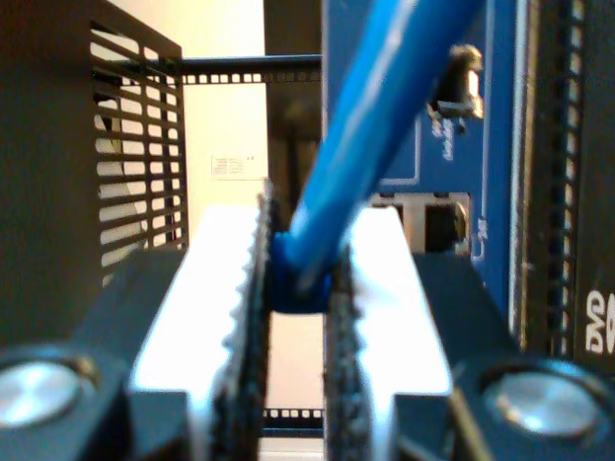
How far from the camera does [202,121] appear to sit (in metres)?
2.162

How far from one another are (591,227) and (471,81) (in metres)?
0.042

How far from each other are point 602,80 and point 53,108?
0.273m

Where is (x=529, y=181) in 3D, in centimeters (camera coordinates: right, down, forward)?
(4.9, -1.1, 13.2)

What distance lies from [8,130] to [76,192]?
0.219 feet

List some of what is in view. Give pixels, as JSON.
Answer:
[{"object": "cable", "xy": [379, 102]}]

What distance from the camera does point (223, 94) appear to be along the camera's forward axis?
2.151m

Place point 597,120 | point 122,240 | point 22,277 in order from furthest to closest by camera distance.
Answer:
point 122,240 → point 22,277 → point 597,120

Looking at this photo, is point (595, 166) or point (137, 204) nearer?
point (595, 166)

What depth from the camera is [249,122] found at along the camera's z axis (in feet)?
7.107

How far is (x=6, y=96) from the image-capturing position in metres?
0.276

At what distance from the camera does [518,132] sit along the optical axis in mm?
133

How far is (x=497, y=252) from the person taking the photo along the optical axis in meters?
0.141

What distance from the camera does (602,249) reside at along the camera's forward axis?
0.129m

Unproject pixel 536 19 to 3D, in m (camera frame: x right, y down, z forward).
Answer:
(0.049, -0.045, 0.129)

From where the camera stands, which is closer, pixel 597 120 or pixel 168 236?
pixel 597 120

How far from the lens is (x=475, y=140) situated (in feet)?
0.461

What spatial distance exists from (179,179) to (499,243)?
0.432 meters
